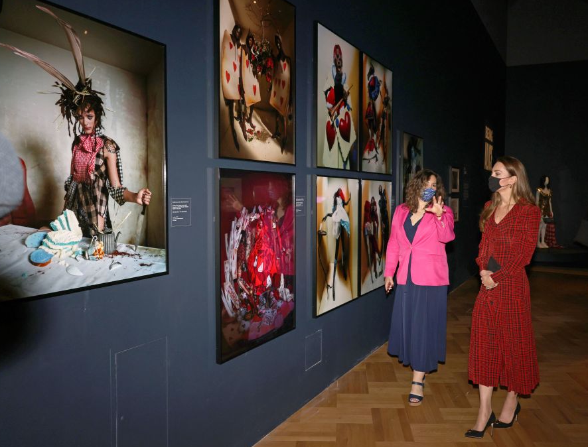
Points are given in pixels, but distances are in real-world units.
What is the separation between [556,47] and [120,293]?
13630 millimetres

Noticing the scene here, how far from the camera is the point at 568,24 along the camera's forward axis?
39.0 ft

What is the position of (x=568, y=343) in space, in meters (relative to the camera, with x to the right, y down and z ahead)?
(3.24, 1.42, 5.32)

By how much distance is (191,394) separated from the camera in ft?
8.06

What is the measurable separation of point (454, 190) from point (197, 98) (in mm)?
6358

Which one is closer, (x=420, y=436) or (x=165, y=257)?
(x=165, y=257)

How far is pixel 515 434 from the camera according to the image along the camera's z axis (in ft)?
10.4

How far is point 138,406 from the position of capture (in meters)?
2.13

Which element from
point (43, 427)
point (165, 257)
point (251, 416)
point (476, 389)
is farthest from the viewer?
point (476, 389)

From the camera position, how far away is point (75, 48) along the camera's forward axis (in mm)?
1761

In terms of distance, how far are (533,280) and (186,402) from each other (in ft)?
30.4

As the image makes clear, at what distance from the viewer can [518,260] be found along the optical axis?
9.34 ft

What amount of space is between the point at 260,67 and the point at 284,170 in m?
0.69

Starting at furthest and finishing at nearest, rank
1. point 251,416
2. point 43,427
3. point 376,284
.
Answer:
point 376,284, point 251,416, point 43,427

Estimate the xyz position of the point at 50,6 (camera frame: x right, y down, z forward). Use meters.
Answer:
(-0.89, -0.79, 1.67)

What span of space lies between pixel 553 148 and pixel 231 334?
12116 millimetres

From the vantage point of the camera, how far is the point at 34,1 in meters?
1.62

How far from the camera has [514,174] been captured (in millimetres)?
2915

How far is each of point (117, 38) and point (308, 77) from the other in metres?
1.81

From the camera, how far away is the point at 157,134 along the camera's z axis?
7.04 ft

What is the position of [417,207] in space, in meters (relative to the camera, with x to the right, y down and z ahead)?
(0.97, -0.13, 3.58)

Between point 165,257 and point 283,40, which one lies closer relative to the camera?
point 165,257

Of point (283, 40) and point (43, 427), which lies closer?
point (43, 427)
